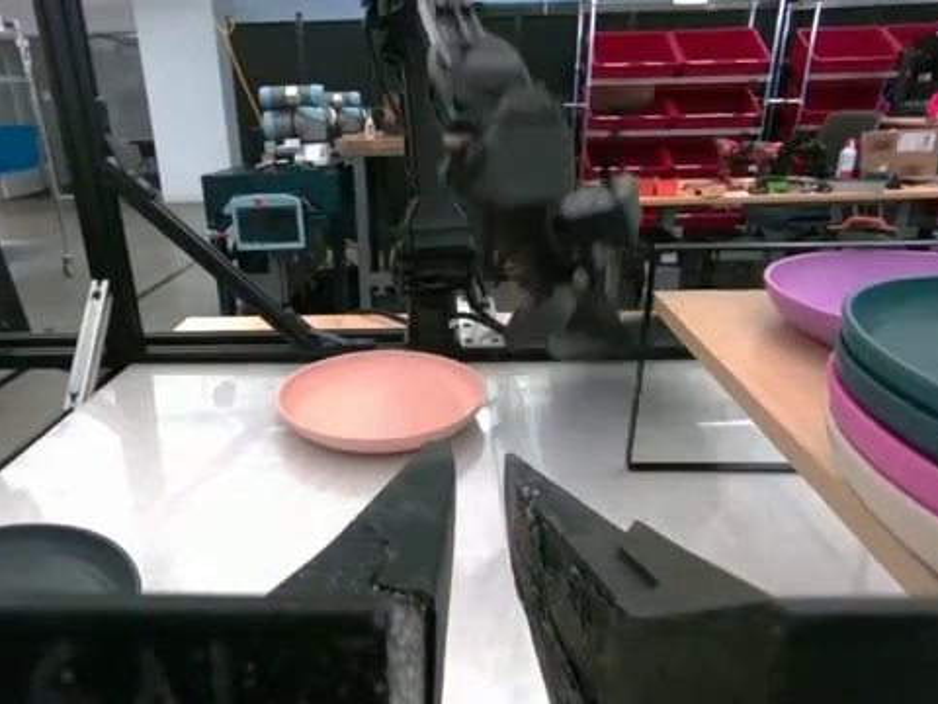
Compute the distance along the gripper's forward axis from the finger tips to the magenta plate seen at (929, 474).
Approximately 43 mm

Hand frame: the magenta plate seen at (929, 474)'s up/down offset from the tool axis?
Down: 29 mm

How far ahead of your fingertips is the beige plate seen at (913, 528), counting only the way the gripper faces?
Approximately 45 mm

Operator question: is the magenta plate seen at (929, 474) on the right of the gripper? True or false?
True

